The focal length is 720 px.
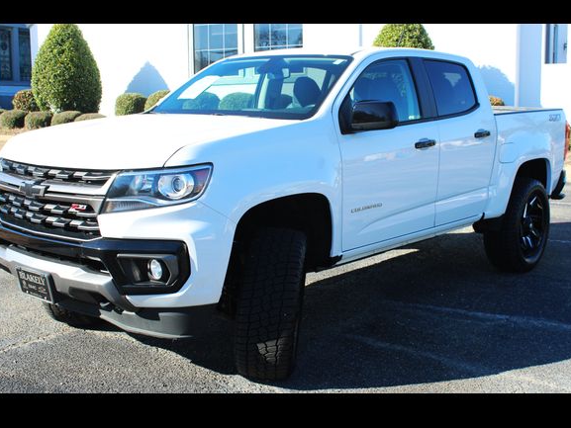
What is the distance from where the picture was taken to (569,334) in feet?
16.3

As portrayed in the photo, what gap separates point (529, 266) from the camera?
21.5ft

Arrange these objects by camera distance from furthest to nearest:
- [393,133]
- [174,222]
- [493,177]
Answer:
[493,177], [393,133], [174,222]

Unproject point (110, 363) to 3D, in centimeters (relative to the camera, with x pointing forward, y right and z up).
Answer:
(439, -107, -91)

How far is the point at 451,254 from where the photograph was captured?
7384 millimetres

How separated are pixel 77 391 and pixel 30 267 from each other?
736mm

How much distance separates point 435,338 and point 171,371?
1.78 m

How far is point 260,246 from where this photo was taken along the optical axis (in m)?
4.01

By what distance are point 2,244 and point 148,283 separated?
123 centimetres

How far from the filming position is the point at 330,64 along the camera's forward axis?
5.07 metres

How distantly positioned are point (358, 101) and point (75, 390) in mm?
2555

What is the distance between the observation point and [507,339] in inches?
191

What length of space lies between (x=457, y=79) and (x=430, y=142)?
3.46 feet

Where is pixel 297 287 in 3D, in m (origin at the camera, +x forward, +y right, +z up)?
(4.00, 0.07, -0.41)

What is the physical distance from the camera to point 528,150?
21.2ft

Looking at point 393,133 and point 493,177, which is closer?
point 393,133

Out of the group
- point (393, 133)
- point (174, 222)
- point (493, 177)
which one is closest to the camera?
point (174, 222)

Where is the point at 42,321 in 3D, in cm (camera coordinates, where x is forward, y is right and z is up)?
(519, -176, -78)

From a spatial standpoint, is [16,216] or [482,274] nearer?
[16,216]

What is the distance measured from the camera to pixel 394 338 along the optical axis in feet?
15.9

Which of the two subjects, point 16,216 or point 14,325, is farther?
point 14,325

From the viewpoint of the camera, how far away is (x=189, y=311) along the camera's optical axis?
3.74 metres

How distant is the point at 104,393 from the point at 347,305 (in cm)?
224
